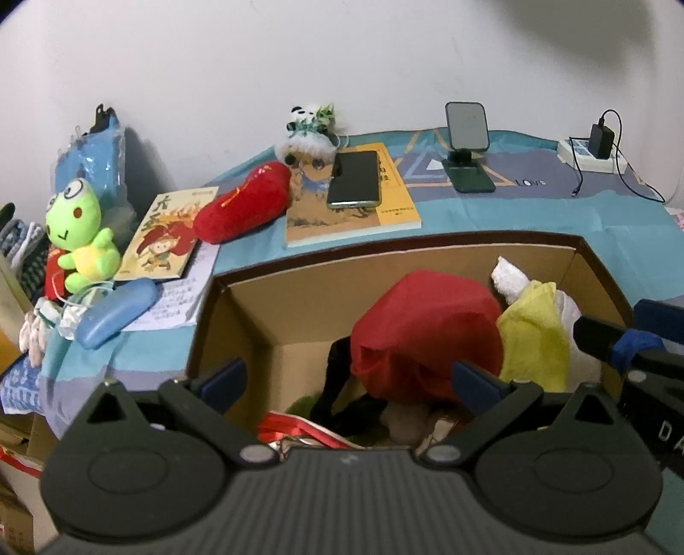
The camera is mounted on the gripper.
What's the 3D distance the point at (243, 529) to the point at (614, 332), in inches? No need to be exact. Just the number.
6
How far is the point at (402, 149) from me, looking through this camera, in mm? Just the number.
547
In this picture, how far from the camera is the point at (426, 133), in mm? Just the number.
535
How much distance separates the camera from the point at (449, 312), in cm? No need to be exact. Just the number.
19
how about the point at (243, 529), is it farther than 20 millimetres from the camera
Yes
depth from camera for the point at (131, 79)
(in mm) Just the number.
385
